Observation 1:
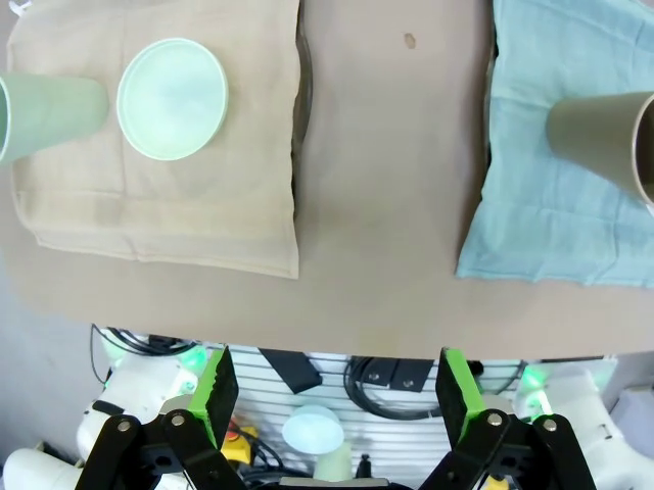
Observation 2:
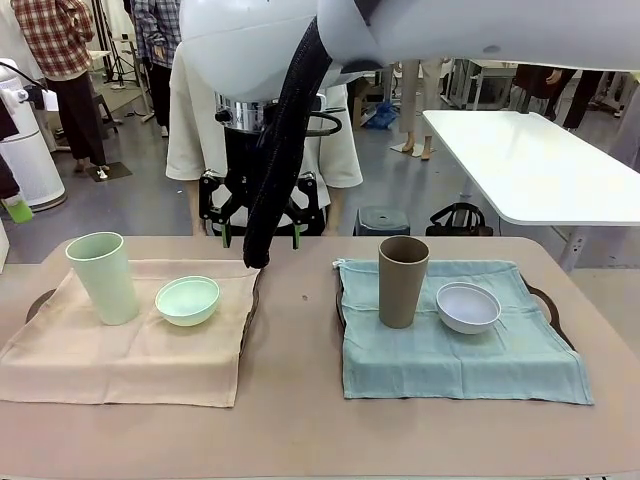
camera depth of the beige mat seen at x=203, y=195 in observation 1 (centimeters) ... 37
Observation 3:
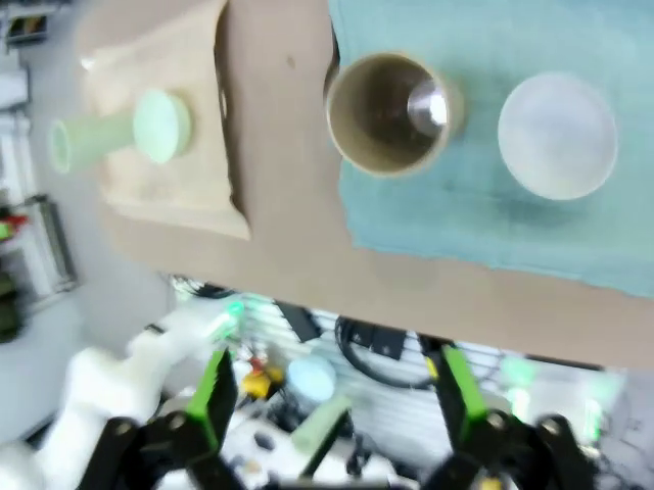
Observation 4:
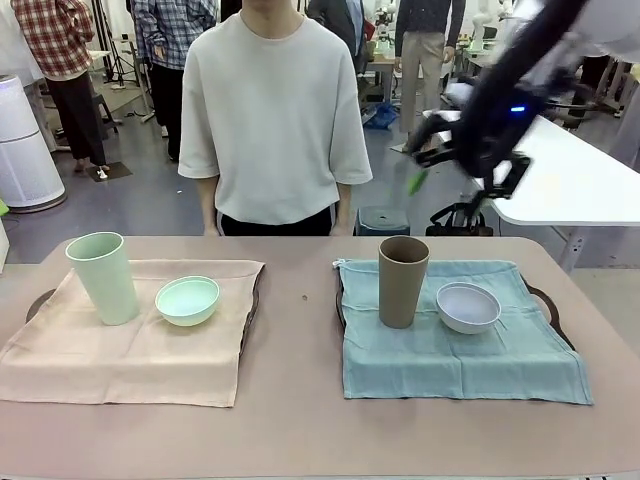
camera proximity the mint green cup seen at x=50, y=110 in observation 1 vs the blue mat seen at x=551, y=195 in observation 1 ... mint green cup
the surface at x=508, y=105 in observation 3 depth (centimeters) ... 29
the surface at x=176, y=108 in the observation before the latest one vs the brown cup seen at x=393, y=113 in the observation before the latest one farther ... surface at x=176, y=108 in the observation before the latest one
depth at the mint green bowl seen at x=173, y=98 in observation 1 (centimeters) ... 32
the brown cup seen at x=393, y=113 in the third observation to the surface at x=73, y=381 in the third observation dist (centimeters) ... 84
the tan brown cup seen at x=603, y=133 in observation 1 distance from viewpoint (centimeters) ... 21
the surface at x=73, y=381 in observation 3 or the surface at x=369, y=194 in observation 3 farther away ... surface at x=73, y=381 in observation 3
